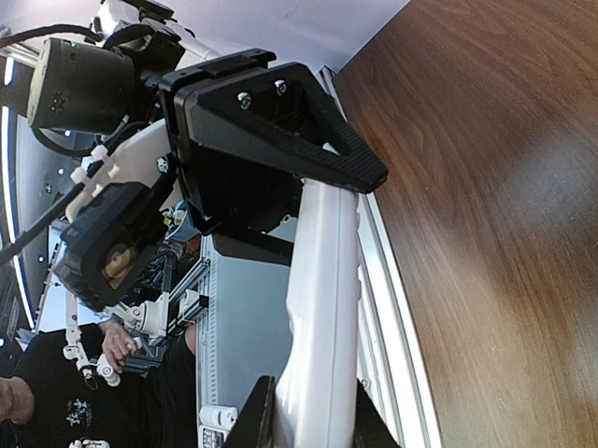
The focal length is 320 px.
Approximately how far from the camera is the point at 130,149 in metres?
0.140

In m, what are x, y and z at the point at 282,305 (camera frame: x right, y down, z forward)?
(-0.033, 0.132, 0.489)

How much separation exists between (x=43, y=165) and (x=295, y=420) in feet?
16.748

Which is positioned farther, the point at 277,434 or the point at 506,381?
the point at 506,381

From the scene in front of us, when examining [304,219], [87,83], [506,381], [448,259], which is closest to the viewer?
[304,219]

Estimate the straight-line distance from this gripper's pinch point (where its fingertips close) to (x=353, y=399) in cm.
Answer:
3.0

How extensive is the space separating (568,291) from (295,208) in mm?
228

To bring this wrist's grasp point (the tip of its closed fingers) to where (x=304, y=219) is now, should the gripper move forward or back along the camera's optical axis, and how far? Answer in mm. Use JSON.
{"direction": "forward", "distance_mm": 20}

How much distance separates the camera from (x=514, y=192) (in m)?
0.256

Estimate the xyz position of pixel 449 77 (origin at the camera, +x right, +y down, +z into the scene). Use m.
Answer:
(0.194, -0.192, 0.360)

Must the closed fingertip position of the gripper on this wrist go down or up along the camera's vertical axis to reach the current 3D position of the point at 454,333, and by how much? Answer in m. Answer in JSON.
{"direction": "down", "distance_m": 0.051}

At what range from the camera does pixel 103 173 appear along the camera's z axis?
0.419 feet

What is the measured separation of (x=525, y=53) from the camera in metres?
0.269

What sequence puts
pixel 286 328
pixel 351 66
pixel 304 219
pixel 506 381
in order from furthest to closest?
1. pixel 351 66
2. pixel 286 328
3. pixel 506 381
4. pixel 304 219

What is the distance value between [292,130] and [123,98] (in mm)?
109

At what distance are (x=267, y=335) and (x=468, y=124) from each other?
0.425 m

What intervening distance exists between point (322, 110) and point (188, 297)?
781 millimetres

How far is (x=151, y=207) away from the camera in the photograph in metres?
0.136

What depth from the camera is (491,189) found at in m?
0.278

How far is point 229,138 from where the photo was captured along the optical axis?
116 millimetres

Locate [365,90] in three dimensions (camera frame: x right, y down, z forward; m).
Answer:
(0.107, -0.225, 0.504)

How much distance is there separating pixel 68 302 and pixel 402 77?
96.1 cm

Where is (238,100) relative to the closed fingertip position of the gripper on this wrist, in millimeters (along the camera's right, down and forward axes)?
(-27, -103, 27)

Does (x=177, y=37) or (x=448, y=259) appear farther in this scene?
(x=448, y=259)

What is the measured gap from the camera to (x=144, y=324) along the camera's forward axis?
871 millimetres

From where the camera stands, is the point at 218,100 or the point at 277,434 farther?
the point at 218,100

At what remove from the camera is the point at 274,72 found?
13.0cm
